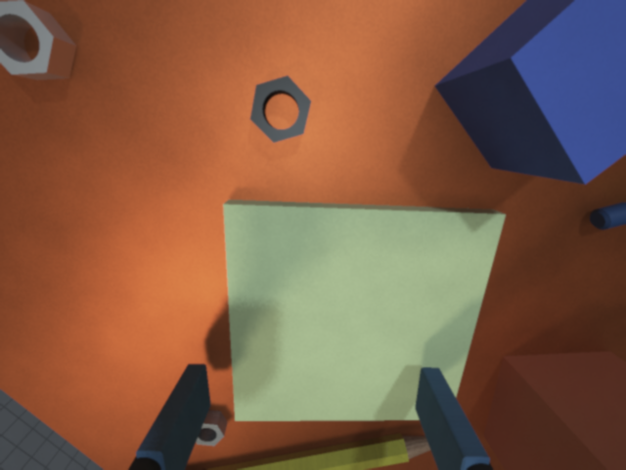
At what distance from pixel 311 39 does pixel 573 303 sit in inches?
5.61

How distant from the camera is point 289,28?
0.084 metres

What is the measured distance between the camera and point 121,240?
103mm

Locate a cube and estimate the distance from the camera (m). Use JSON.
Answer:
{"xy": [547, 90], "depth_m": 0.060}

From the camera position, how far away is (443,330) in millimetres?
112

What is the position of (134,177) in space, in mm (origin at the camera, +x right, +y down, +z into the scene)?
(-59, -19, 96)

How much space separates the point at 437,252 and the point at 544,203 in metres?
0.044

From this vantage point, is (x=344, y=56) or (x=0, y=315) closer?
(x=344, y=56)

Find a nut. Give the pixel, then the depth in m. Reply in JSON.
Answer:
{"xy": [215, 423], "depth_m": 0.124}

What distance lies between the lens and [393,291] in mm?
106

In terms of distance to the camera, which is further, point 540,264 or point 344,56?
point 540,264

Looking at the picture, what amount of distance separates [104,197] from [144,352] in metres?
0.065

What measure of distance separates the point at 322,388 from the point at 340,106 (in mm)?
108

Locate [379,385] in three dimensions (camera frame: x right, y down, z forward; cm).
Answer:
(2.7, 6.2, 12.0)

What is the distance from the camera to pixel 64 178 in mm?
95

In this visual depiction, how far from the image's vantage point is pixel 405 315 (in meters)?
0.109

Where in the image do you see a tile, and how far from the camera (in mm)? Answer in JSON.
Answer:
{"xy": [350, 305], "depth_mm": 107}

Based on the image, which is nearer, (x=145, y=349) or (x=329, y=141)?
(x=329, y=141)

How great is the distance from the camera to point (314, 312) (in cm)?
10.7

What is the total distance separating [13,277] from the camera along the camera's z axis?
10.5cm
